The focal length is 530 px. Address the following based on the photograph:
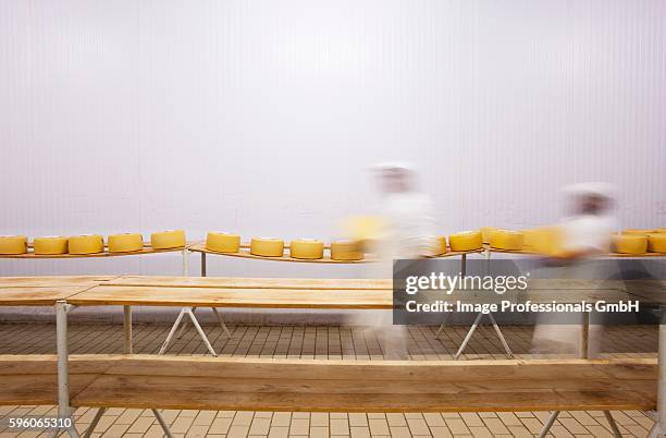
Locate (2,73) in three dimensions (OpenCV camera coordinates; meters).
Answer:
(-3.59, -1.58, 5.78)

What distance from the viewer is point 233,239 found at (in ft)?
16.6

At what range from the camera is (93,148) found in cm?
585

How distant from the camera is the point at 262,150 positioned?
19.3 feet

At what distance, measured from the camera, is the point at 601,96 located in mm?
6023

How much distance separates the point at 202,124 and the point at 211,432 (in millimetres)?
3620

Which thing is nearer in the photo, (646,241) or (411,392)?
(411,392)

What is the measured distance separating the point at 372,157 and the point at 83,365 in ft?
13.1

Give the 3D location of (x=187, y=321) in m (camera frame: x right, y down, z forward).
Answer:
(-1.44, 1.02, 5.25)

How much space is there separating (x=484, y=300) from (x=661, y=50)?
504 cm

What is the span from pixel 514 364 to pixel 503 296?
1.82 ft

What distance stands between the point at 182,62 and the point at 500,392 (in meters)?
4.94

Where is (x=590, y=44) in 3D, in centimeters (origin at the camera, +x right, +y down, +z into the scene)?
(291, -197, 600)

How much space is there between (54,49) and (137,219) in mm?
2046

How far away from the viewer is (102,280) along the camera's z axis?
2732 mm

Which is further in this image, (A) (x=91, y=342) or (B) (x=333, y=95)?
(B) (x=333, y=95)

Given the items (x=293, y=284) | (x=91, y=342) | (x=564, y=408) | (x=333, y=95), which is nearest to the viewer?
(x=564, y=408)

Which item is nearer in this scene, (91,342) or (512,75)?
(91,342)

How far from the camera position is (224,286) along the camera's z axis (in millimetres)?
2664

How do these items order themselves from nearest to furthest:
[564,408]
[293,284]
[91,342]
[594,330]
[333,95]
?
1. [564,408]
2. [293,284]
3. [594,330]
4. [91,342]
5. [333,95]

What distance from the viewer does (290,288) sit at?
2652mm

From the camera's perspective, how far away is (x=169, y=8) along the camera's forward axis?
5.78 meters

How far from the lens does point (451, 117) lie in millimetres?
5953
